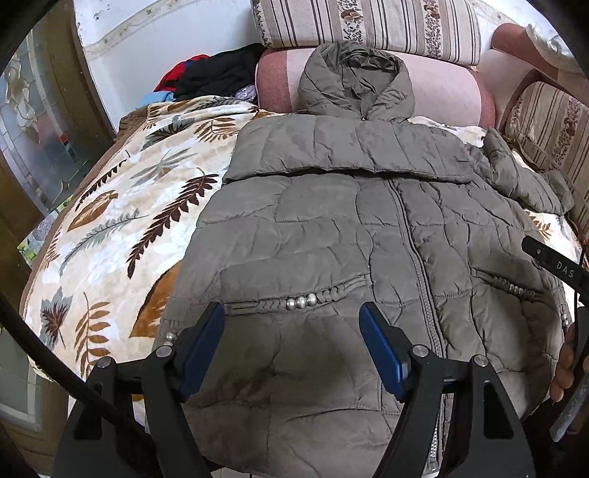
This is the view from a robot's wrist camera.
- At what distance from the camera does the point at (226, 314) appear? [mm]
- 195 millimeters
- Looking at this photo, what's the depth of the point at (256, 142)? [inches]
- 12.8 inches
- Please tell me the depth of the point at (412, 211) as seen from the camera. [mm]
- 260 millimeters
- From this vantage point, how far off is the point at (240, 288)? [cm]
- 20.8 centimeters
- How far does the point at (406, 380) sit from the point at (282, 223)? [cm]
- 21.4 centimeters
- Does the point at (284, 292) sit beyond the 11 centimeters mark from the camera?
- Yes
